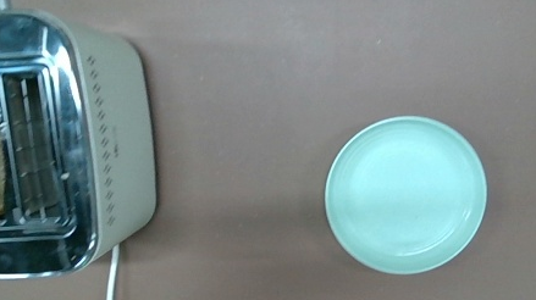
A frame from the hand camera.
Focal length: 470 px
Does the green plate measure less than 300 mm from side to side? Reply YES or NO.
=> YES
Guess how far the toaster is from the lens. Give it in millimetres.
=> 421 mm.
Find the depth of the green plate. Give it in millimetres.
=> About 603 mm from the camera.
